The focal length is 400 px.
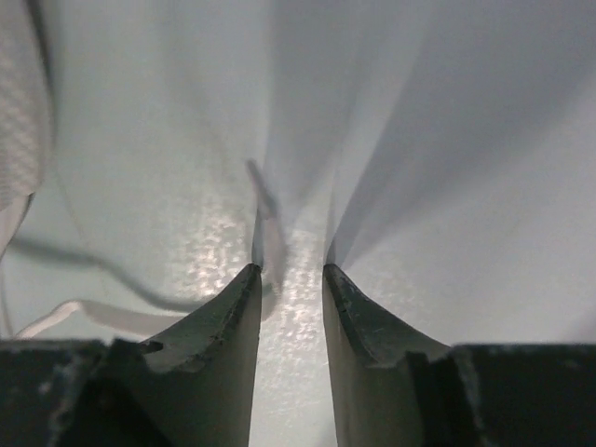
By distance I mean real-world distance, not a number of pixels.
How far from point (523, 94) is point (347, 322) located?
0.074m

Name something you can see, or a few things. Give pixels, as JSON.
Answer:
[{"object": "free lace", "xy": [89, 317]}]

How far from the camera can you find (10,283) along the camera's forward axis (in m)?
0.168

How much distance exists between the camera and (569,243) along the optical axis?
0.445ft

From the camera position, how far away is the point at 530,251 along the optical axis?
0.457 ft

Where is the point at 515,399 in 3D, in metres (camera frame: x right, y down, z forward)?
(0.017, 0.014, 0.032)

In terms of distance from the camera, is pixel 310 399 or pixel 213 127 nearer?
pixel 213 127

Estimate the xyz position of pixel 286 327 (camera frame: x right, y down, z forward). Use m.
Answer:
(-0.005, 0.046, 0.176)

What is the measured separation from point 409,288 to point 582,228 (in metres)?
0.060

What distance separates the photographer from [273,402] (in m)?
0.225

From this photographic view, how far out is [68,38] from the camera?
10.0 centimetres

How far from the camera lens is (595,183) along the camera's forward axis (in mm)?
120

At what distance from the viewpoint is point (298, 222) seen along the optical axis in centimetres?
13.6

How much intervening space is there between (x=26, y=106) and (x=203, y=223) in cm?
6.1

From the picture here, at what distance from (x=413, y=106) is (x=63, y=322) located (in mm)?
179

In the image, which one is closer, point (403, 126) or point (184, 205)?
point (403, 126)

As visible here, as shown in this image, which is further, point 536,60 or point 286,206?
point 286,206

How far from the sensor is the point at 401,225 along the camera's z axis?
135 millimetres
